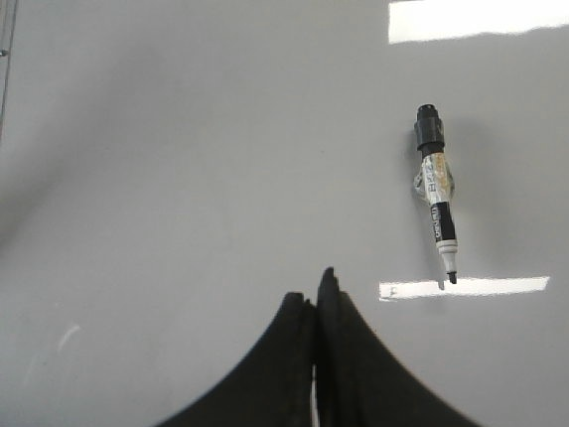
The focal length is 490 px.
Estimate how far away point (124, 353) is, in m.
0.368
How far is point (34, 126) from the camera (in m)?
0.419
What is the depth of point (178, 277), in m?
0.379
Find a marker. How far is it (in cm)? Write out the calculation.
Location: (433, 181)
Opposite edges: (419, 107), (453, 283)
Apparent size = sqrt((453 - 419)**2 + (283 - 107)**2) = 179 px
Actual size ~ 13.3 cm
Depth = focal length * actual size / apparent size = 490 * 13.3 / 179 = 36.4 cm
